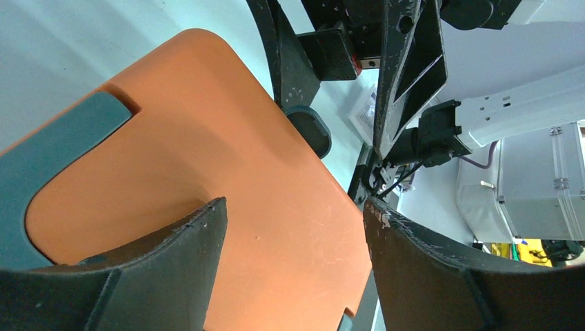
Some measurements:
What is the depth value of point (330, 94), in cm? 48.5 cm
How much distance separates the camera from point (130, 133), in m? 0.127 m
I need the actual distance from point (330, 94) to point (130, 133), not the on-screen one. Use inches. 15.5 in
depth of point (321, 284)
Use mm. 187 mm
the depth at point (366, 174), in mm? 502 mm
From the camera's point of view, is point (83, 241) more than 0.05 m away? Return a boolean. true
